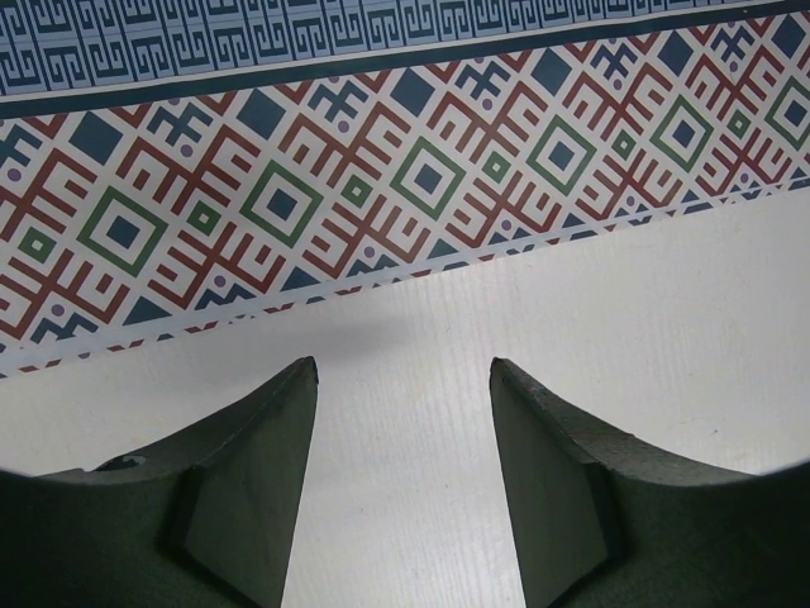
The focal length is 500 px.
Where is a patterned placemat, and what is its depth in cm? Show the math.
Pixel: (161, 221)
Edge pixels: (388, 70), (416, 275)
Span in the image = sqrt((416 - 388)**2 + (275 - 70)**2) = 207 px
Real span ~ 8.4 cm
Distance = focal length * real span / span in the image = 500 * 8.4 / 207 = 20.3 cm
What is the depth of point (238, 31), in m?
0.189
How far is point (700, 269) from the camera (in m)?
0.242
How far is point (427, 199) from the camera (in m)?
0.212
